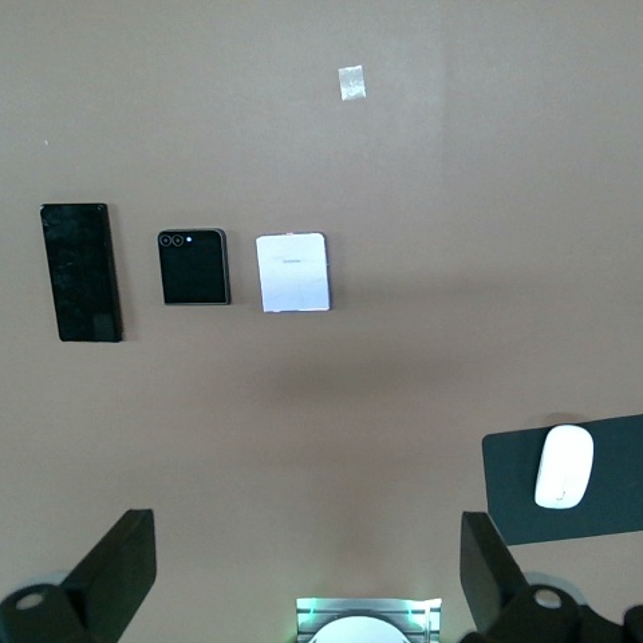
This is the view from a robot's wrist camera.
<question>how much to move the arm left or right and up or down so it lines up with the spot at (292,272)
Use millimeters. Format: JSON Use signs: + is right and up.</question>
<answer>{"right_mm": -44, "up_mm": 86}</answer>
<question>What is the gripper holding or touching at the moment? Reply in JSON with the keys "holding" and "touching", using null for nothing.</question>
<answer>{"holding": null, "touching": null}</answer>
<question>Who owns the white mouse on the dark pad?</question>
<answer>I can't tell from the photo who owns it.</answer>
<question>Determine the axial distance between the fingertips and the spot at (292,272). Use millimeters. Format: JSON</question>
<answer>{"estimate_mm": 413}</answer>
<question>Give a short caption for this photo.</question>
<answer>Handheld devices and a mouse on a plain surface</answer>
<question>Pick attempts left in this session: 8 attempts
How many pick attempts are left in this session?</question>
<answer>8 attempts</answer>
